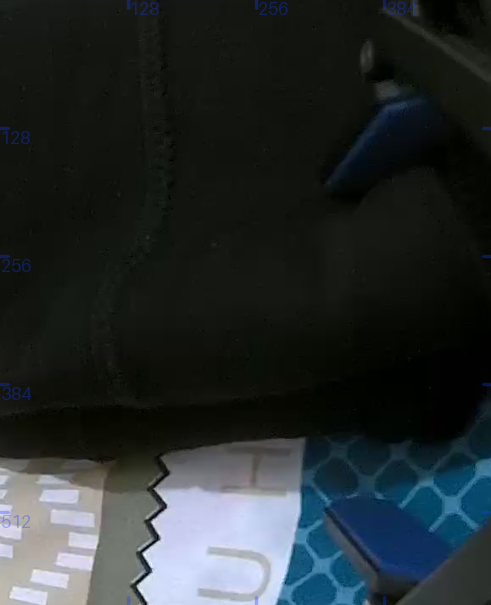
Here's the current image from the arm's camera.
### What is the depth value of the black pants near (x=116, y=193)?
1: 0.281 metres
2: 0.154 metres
2

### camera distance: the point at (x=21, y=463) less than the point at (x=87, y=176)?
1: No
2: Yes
1

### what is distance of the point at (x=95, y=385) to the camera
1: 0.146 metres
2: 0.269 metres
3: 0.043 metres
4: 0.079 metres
1

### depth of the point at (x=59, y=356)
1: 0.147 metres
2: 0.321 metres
1

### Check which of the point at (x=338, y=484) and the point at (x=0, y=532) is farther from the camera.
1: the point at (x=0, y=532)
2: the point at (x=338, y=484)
1

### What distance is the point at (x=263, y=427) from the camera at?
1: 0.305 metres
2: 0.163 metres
2

